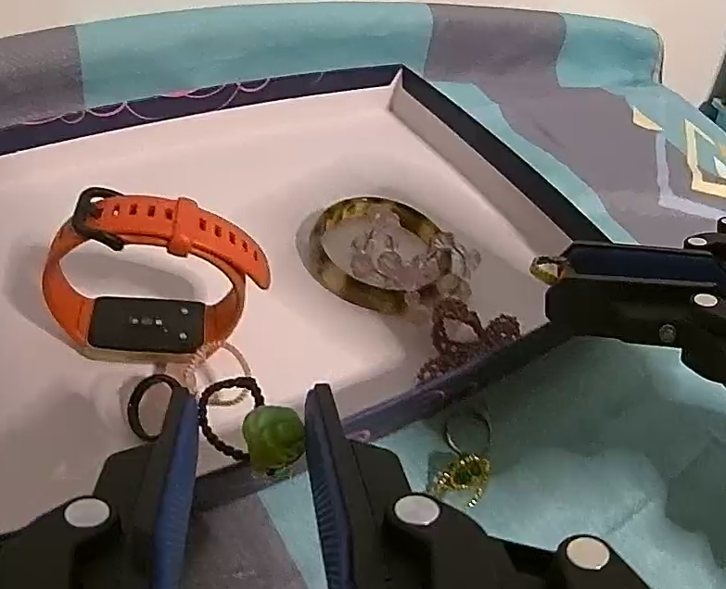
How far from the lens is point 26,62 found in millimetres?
256

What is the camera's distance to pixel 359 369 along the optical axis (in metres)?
0.21

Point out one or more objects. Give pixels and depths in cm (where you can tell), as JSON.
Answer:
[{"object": "gold-green trinket", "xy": [462, 477], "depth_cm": 18.6}, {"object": "dark beaded chain", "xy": [466, 332]}, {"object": "orange watch", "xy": [143, 271], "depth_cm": 21.4}, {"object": "green bead pendant", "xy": [271, 437], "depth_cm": 12.0}, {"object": "gold bangle", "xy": [374, 254]}, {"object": "thin ring", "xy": [466, 427]}]

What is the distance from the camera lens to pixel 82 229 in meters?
0.14

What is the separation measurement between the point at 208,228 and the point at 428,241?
0.12 m

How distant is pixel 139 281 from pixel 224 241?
69 mm

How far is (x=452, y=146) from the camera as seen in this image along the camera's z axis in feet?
1.03

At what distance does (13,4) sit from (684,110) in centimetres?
57.8

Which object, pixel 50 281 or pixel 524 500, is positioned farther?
pixel 524 500

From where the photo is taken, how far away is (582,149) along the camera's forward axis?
1.190 ft

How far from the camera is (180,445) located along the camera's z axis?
3.87 inches

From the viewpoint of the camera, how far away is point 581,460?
0.20m

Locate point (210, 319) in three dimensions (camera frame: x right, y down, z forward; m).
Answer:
(-0.053, 0.009, 0.193)

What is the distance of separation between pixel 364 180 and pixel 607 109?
26.9cm

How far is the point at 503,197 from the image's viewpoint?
293mm

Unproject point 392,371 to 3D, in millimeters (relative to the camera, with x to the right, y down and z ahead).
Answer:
(11, 28, 210)

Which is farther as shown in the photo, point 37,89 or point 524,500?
point 37,89

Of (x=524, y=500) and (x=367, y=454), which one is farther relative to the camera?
(x=524, y=500)
